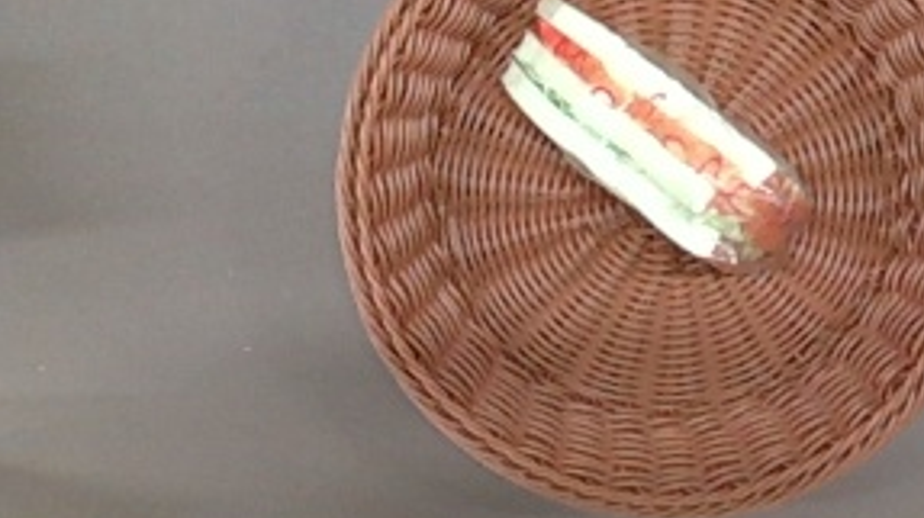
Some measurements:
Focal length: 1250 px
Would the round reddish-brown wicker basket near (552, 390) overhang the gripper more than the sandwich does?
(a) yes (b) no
a
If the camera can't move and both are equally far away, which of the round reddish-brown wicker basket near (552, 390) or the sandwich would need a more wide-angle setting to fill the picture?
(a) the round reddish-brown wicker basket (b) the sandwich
a
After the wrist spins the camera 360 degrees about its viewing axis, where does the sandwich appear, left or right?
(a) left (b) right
b
